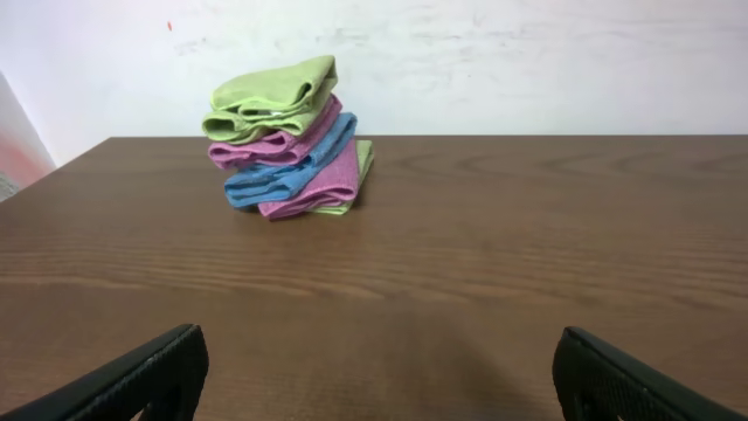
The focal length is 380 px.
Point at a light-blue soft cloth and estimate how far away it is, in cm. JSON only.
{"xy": [263, 183], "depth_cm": 40.5}
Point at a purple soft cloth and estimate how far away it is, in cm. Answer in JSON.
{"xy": [278, 150], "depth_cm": 38.9}
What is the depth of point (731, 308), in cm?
29.9
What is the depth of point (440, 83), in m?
0.60
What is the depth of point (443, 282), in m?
0.34
